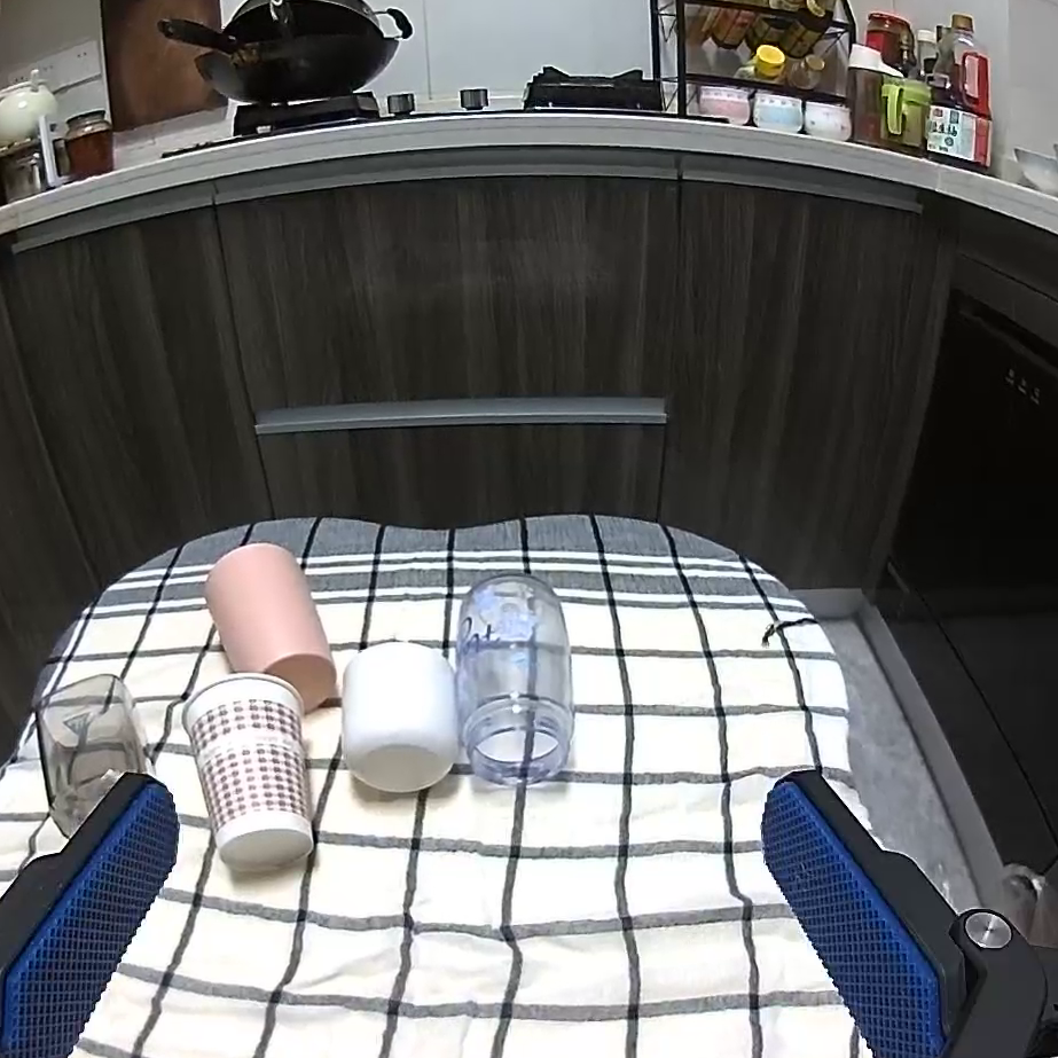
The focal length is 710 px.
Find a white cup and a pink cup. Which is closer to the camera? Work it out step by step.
White cup: pixel (399, 730), depth: about 36.9 cm
Pink cup: pixel (268, 619), depth: about 43.9 cm
Comparison: 36.9 < 43.9
Closer to the camera: white cup
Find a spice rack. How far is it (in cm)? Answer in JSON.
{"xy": [755, 36], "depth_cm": 93.1}
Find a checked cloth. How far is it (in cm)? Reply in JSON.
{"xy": [459, 992], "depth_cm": 29.7}
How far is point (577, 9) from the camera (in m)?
1.032
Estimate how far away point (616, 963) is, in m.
0.303
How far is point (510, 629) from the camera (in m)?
0.408
